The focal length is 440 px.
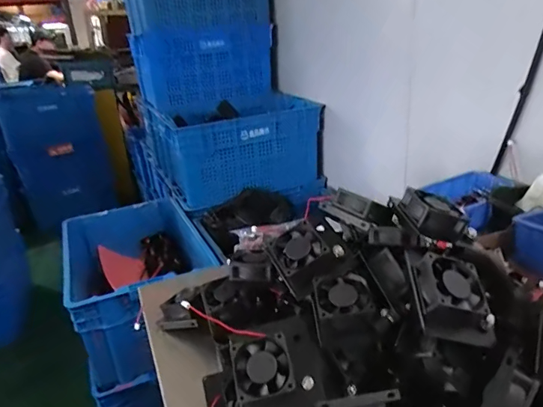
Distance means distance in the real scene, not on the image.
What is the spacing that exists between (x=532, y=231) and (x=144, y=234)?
132.2cm

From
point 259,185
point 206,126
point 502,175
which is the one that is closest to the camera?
point 502,175

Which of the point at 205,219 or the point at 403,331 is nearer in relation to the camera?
the point at 403,331

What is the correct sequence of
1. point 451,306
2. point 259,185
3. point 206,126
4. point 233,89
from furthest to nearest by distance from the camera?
point 233,89 → point 259,185 → point 206,126 → point 451,306

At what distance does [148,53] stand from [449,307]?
1485 mm

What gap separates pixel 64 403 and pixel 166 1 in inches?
53.55

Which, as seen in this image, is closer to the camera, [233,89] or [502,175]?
[502,175]

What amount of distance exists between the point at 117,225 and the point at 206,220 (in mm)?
360

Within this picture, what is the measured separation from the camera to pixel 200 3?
1558 mm

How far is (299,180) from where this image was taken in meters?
1.623

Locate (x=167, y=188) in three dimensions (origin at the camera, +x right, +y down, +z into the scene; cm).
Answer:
(-42.3, -5.9, 177.3)

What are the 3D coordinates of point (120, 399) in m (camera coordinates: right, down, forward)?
(-0.424, 0.554, 1.230)

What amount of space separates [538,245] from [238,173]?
1050 mm

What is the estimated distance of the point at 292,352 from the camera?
0.482m

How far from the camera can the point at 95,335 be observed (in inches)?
45.48

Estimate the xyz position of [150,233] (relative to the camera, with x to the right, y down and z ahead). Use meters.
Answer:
(-0.470, 0.114, 1.690)

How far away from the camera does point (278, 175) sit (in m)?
1.607

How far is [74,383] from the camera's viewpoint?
1406 millimetres

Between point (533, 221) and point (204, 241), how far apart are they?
1.034m

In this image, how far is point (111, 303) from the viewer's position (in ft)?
3.715

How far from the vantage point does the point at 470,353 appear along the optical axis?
0.440m

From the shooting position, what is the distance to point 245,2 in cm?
164.8
